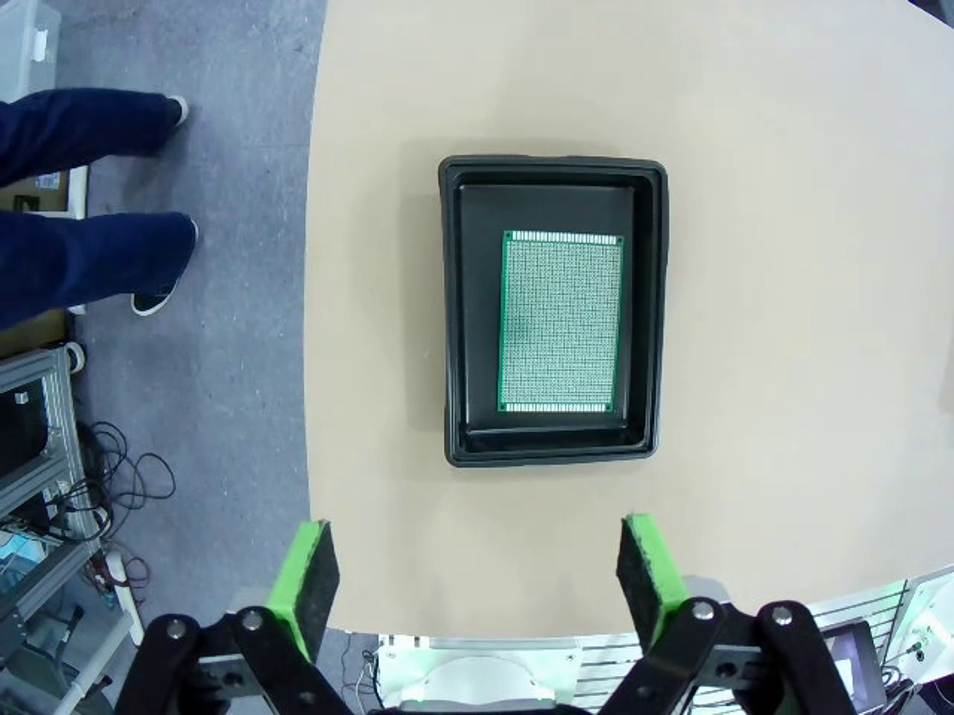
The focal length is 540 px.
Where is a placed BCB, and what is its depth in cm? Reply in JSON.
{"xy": [562, 322], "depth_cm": 34.8}
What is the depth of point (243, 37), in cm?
105.0
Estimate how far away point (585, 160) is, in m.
0.296
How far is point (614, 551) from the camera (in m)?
0.391
